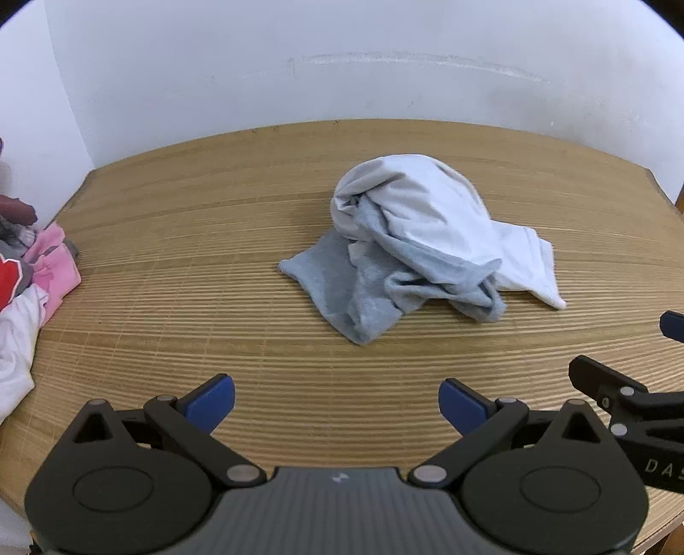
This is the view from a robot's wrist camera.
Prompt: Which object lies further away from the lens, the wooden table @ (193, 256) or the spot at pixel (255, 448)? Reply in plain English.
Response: The wooden table @ (193, 256).

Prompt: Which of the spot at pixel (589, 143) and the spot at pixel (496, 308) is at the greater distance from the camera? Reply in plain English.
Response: The spot at pixel (589, 143) is deeper.

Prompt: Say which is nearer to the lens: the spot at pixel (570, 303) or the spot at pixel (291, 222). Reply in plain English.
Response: the spot at pixel (570, 303)

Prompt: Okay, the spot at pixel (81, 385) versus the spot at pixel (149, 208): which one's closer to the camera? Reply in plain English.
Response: The spot at pixel (81, 385), I think.

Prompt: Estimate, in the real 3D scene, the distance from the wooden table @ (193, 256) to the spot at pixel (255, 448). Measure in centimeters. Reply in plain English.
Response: Close to 21.2 cm.

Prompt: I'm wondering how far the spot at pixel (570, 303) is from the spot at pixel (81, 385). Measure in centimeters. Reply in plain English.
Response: I get 46.4 cm.

